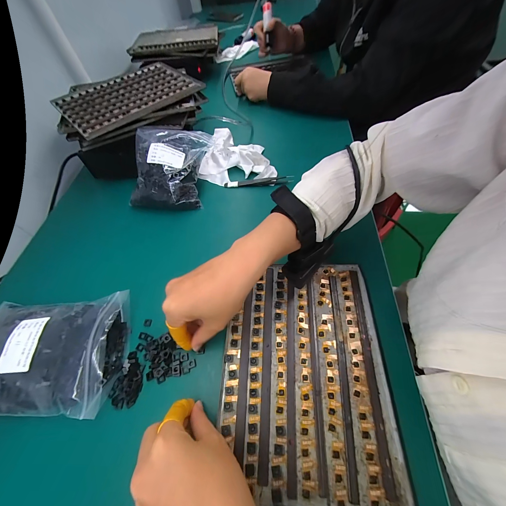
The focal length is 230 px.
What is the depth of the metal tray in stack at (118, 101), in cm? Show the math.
Edges: (50, 101), (204, 84)
Actual size ≈ 31.0 cm
Apparent size = sqrt((204 - 50)^2 + (101 - 84)^2) = 155 px
Distance = focal length * actual size / apparent size = 230 * 31.0 / 155 = 46.0 cm
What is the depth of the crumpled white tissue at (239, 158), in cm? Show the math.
Edges: (198, 173), (277, 172)
Actual size ≈ 16.5 cm
Apparent size = sqrt((277 - 198)^2 + (173 - 172)^2) = 79 px
Distance = focal length * actual size / apparent size = 230 * 16.5 / 79 = 48.0 cm
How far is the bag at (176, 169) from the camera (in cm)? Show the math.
Edges: (171, 129), (171, 210)
Actual size ≈ 14.9 cm
Apparent size = 210 - 129 = 81 px
Distance = focal length * actual size / apparent size = 230 * 14.9 / 81 = 42.3 cm
